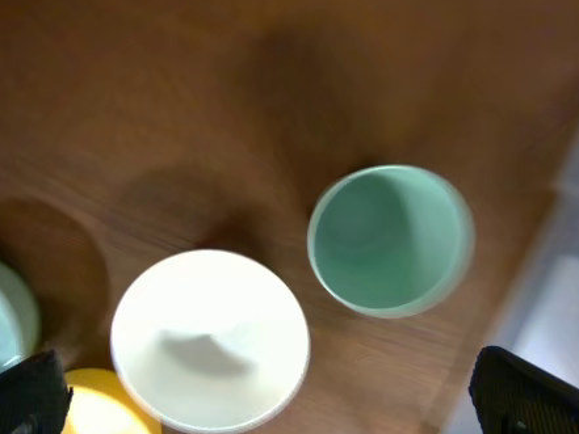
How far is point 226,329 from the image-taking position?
0.30m

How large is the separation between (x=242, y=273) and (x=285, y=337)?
0.05m

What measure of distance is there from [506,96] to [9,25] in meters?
0.33

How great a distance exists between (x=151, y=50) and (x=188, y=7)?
36mm

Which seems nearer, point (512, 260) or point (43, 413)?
point (43, 413)

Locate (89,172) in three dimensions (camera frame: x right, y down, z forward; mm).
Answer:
(-136, -30, 286)

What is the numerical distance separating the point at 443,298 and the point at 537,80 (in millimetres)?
160

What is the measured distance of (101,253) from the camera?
294 millimetres

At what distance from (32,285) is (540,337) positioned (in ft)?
1.21

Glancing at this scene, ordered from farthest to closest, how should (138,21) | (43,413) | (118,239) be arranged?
(118,239) → (138,21) → (43,413)

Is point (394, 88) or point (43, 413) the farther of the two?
point (394, 88)

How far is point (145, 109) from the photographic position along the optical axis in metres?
0.28

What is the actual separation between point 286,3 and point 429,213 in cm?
16.1

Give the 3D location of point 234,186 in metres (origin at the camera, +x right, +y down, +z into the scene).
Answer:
(-0.038, -0.021, 0.291)

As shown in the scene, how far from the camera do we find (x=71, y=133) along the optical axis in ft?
0.92

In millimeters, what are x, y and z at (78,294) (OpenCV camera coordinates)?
(-152, 56, 298)

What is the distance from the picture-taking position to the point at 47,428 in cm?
8.5

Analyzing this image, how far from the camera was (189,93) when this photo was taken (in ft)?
0.92

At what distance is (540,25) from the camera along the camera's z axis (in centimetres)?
28.2

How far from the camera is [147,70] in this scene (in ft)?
0.91

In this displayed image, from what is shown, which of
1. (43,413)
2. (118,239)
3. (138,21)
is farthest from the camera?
(118,239)

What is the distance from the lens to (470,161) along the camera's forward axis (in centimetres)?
29.4

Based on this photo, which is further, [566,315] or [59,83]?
[566,315]
